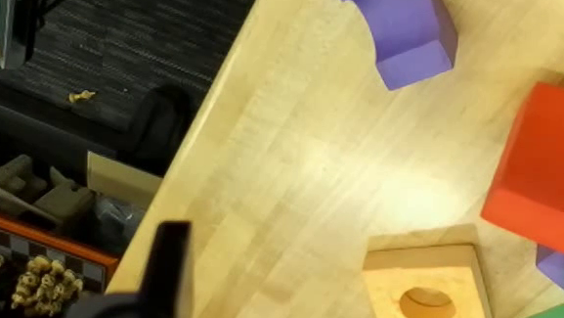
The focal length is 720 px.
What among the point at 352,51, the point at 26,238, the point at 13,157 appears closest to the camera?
the point at 352,51

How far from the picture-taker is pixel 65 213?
5.010ft

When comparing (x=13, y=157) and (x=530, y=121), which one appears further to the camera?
(x=13, y=157)

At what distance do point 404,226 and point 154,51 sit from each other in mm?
1236

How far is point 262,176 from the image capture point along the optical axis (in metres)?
0.50

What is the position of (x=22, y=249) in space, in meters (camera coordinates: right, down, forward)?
(-0.520, 0.183, 1.421)

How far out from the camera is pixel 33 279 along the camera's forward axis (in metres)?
1.43

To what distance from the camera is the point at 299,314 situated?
1.894 ft

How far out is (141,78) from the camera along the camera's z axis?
1.69 m

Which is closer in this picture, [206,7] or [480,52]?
[480,52]

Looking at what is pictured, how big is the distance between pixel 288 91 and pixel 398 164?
0.09m

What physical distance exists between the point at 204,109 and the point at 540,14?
8.61 inches

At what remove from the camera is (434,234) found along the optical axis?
1.626ft

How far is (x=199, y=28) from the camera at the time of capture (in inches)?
62.05

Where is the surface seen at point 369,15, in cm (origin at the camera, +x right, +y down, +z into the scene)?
(4.7, -7.8, 39.1)

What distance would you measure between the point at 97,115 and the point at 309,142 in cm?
140.0

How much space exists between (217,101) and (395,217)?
0.14 metres

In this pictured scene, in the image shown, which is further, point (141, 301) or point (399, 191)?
point (399, 191)

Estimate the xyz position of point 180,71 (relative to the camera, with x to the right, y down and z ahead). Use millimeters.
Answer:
(-235, -201, 1650)

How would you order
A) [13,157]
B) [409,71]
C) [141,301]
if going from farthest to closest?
[13,157], [409,71], [141,301]

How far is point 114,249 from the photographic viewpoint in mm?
1533

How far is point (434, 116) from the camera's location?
0.44 meters

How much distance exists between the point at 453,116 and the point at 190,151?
0.608 feet
